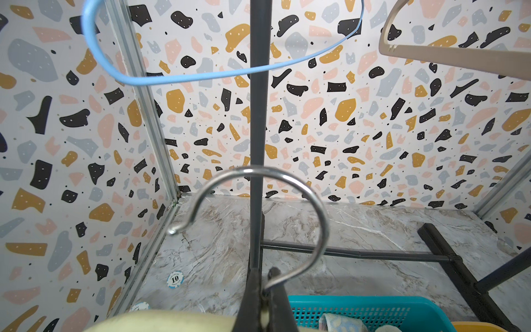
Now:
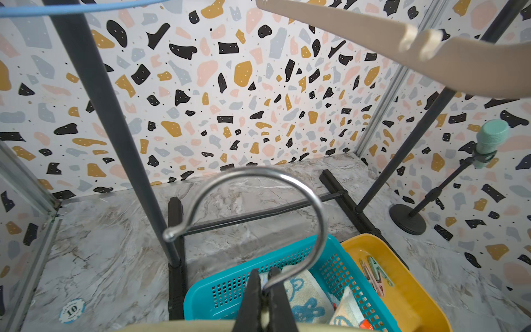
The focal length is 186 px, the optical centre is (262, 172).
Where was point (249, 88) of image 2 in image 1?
[348, 123]
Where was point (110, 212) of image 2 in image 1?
[210, 210]
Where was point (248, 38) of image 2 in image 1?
[358, 78]
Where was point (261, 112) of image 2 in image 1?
[356, 147]
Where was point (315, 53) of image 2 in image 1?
[433, 93]
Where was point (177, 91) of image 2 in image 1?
[283, 121]
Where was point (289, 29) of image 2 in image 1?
[404, 69]
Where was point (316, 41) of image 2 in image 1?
[436, 80]
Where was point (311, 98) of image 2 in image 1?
[419, 139]
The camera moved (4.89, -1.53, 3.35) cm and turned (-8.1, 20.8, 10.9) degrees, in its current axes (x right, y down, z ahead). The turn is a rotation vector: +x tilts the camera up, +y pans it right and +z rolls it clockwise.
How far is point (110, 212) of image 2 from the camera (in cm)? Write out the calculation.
Match in image 1: (210, 210)
Lens distortion: small
With the camera's turn undone = (210, 210) rotated by (8.1, -20.8, -10.9) degrees = (135, 205)
Disparity in x = 135 - 110 = 25 px
Pixels from centre = 135 - 262 = -127 px
Depth = (focal length * move right - pixels from centre * move ahead) / disparity = (186 * 4.89 - (-127) * 3.35) / 25 = (909.54 - (-425.45)) / 25 = 1334.99 / 25 = 53.4 cm
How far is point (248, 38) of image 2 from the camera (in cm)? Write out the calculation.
Match in image 1: (358, 78)
Lens distortion: small, but non-square pixels can throw off triangulation
Estimated depth: about 45.4 cm
